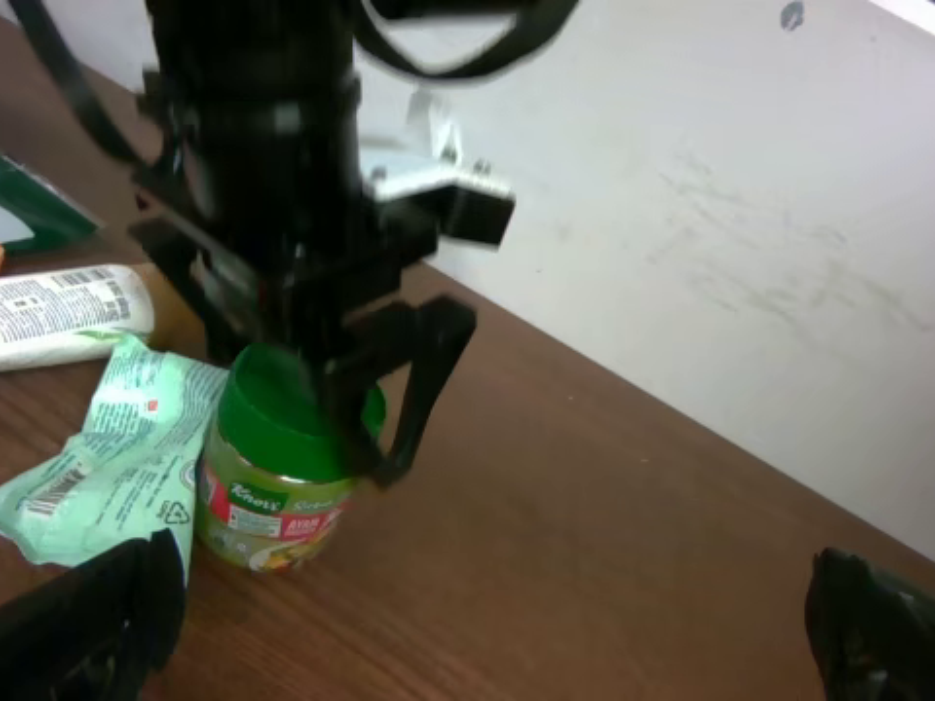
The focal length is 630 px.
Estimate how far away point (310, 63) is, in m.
0.175
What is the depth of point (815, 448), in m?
0.613
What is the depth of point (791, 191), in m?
0.537
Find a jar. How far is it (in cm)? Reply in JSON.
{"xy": [275, 478], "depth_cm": 24.2}
